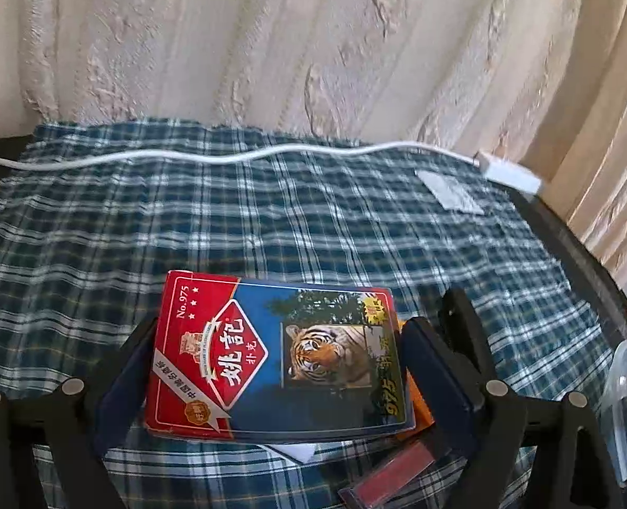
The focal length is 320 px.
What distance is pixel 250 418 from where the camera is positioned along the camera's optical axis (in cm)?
8.7

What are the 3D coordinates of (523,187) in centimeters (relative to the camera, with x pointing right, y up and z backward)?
(38.9, 11.2, -49.5)

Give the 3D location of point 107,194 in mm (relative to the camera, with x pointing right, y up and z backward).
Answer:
(-174, 49, -230)

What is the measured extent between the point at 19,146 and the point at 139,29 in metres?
0.196

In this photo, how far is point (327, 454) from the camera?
0.146 m

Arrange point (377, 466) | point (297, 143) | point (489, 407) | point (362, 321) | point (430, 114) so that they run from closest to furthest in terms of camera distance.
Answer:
point (489, 407), point (362, 321), point (377, 466), point (297, 143), point (430, 114)

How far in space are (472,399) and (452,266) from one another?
0.229m

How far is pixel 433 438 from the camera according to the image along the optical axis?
0.477 ft

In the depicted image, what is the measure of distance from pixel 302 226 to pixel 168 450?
0.190 metres

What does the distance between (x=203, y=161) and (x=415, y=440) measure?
0.287 metres

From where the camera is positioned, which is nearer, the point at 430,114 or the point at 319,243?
the point at 319,243

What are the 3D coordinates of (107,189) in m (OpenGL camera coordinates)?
(-0.178, 0.055, -0.235)

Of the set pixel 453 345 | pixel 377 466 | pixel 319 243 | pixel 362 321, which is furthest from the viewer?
pixel 319 243

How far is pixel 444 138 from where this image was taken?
43.5cm

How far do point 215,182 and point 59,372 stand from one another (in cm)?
20.6

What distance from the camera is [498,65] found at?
340 mm

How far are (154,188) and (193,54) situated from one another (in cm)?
14.9

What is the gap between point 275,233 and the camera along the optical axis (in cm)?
24.7

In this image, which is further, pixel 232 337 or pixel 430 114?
pixel 430 114

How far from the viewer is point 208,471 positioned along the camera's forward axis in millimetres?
123

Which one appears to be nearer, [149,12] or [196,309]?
[196,309]

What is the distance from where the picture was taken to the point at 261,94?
33.0 centimetres

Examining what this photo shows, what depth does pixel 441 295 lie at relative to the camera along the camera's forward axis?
9.88 inches
